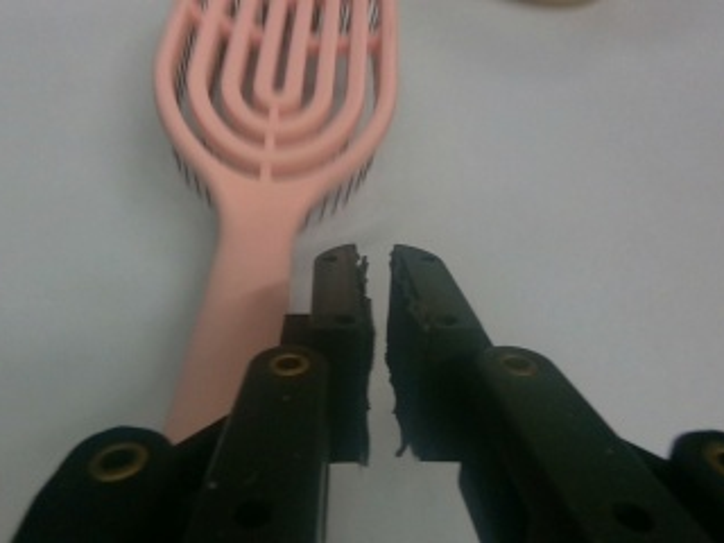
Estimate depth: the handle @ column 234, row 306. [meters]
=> It's 0.115 meters away.
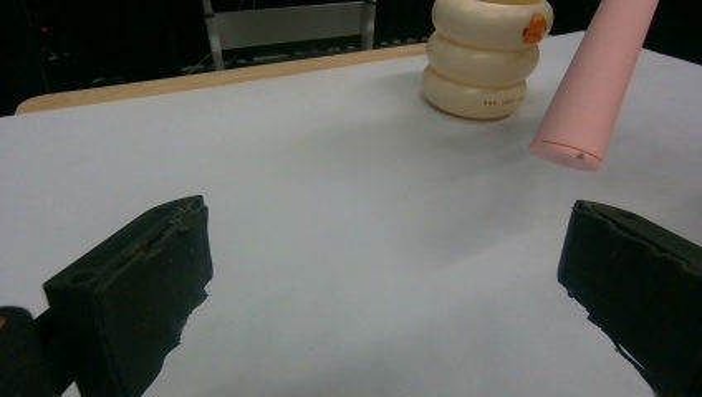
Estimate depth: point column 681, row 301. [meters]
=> It's 0.062 meters away.
